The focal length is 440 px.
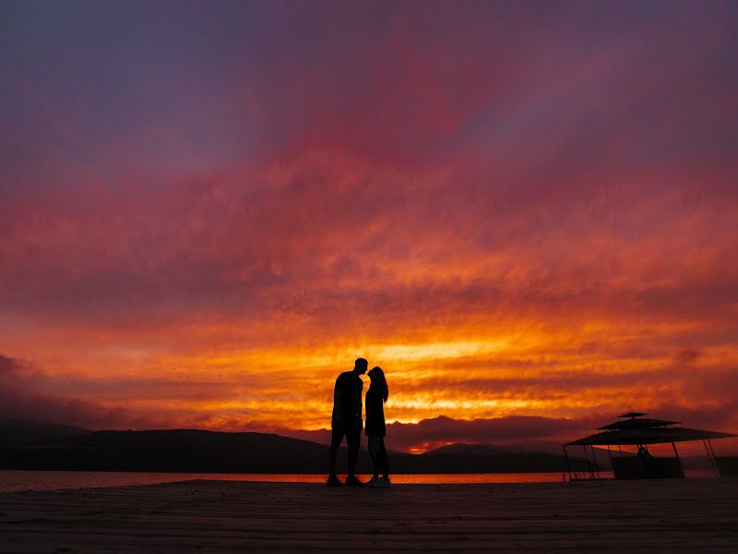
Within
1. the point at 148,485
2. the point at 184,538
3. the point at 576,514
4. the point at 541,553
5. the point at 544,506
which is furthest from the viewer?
the point at 148,485

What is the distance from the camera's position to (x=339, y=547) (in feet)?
9.17

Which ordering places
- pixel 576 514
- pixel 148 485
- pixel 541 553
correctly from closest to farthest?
pixel 541 553, pixel 576 514, pixel 148 485

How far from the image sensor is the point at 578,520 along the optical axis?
404 cm

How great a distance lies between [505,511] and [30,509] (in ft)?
15.8

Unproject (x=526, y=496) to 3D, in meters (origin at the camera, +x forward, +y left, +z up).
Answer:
(6.74, -2.40, -3.39)

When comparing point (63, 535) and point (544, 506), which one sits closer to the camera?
point (63, 535)

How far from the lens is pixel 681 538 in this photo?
3.11 metres

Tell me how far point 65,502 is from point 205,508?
167cm

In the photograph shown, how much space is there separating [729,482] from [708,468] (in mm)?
19581

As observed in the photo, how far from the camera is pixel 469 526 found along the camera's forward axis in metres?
3.68

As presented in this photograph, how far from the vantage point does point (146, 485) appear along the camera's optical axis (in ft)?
30.1

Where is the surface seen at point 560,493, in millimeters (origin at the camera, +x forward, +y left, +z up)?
(7197, -3119, -3574)

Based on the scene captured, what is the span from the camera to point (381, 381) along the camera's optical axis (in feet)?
32.5

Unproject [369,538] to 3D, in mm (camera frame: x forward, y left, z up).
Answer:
(3101, -3, -1855)

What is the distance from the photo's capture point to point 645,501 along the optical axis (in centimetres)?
576

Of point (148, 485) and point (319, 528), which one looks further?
point (148, 485)

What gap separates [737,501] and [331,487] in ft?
20.7

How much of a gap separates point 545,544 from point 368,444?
7.07 meters

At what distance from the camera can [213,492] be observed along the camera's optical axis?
7.15 m

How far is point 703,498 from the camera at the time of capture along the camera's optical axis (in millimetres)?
6263

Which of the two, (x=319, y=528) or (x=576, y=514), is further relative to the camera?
(x=576, y=514)

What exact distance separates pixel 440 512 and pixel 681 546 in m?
2.29
